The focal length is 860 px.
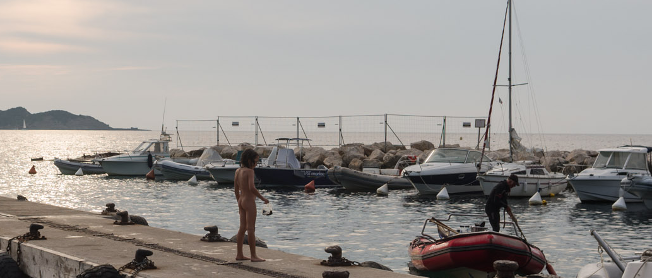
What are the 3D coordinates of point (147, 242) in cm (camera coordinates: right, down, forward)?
(-283, 164, 1345)

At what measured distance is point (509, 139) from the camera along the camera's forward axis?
51460mm

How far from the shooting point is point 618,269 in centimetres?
1465

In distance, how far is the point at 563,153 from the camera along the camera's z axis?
80.3 m

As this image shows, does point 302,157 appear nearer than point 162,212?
No

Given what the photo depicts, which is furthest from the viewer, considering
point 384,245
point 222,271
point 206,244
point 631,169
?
point 631,169

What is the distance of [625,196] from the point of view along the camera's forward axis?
4204 cm

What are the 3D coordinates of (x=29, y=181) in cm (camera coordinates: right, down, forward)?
(-2183, 308, 6170)

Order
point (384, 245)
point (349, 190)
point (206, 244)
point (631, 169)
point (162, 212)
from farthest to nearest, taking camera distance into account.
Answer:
1. point (349, 190)
2. point (631, 169)
3. point (162, 212)
4. point (384, 245)
5. point (206, 244)

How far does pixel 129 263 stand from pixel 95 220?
661 centimetres

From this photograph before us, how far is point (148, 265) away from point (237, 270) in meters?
1.14

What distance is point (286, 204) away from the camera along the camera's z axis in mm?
41832

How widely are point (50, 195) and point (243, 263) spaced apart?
125 feet

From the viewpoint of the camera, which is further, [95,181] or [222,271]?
[95,181]

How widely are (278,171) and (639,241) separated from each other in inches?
1022

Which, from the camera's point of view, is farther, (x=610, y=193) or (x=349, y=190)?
(x=349, y=190)

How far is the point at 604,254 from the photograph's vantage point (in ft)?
81.5

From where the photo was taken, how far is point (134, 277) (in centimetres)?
1000

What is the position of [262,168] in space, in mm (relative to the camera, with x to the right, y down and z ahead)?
(-3866, 1778, 52069)

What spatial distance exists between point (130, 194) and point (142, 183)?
30.3ft

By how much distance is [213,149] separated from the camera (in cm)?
6160

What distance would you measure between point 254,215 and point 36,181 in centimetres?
5363

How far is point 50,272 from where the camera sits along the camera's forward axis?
11665 mm
